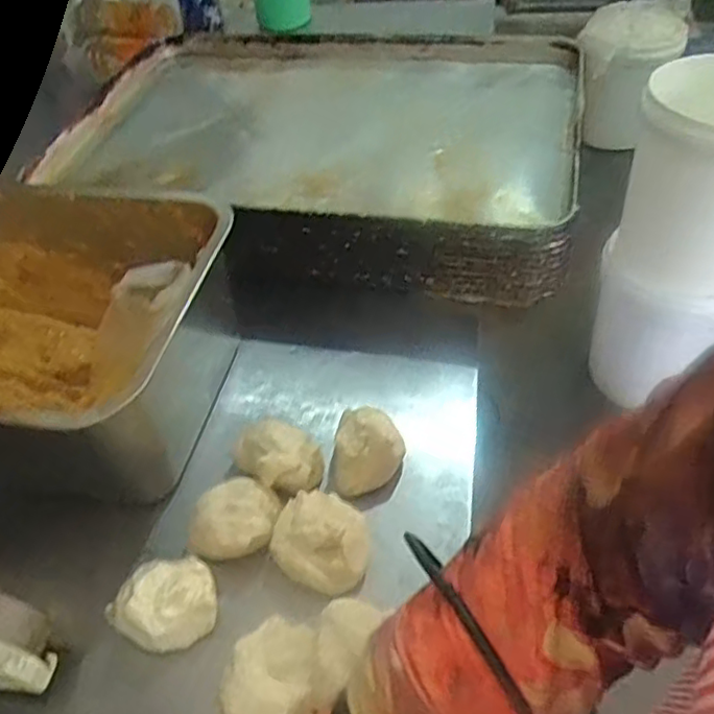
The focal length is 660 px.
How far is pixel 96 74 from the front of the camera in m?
1.076

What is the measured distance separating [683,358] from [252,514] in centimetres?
129.1

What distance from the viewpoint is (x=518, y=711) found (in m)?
0.266

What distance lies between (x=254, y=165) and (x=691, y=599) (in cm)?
62.9

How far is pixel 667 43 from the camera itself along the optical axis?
2.091 m

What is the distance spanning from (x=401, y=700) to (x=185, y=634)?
22.5cm

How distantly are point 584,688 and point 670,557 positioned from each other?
0.075m

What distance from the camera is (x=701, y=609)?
22.8 cm

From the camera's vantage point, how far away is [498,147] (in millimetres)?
737

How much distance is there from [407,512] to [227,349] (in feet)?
0.774

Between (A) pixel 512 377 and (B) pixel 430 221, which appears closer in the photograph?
(B) pixel 430 221

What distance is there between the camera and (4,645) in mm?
417

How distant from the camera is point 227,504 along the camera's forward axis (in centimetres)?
49.0

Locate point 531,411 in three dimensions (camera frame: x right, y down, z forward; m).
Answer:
(0.447, 0.140, 1.682)

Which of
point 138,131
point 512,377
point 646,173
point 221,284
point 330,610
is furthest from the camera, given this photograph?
point 512,377

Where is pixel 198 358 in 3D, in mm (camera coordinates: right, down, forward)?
(-149, 1, 618)

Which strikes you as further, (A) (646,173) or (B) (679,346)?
(B) (679,346)

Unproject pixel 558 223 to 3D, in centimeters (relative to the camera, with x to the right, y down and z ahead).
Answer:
(18.6, -12.3, 60.6)

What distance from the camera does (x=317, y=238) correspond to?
0.651m

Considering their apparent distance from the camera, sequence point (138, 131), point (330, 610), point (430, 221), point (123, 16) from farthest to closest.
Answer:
1. point (123, 16)
2. point (138, 131)
3. point (430, 221)
4. point (330, 610)

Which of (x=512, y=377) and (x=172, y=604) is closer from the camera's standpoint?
(x=172, y=604)

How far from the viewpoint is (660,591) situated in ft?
0.774

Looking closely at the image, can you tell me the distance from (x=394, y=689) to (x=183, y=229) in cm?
45.3
